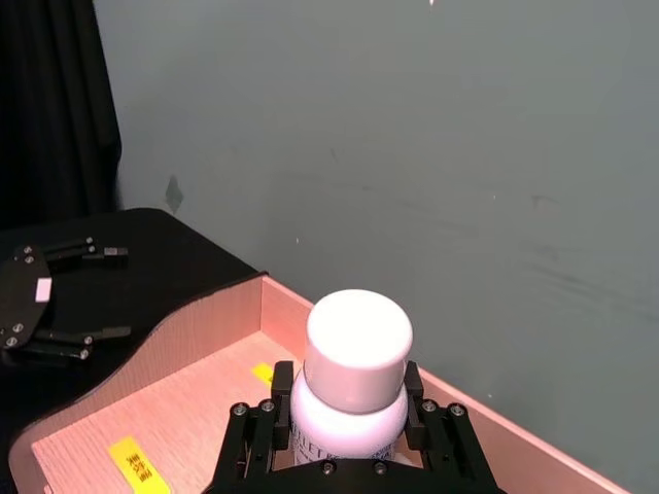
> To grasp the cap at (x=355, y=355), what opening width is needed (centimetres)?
It measures about 3.1cm.
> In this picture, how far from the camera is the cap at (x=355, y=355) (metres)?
Somewhere near 0.117m.
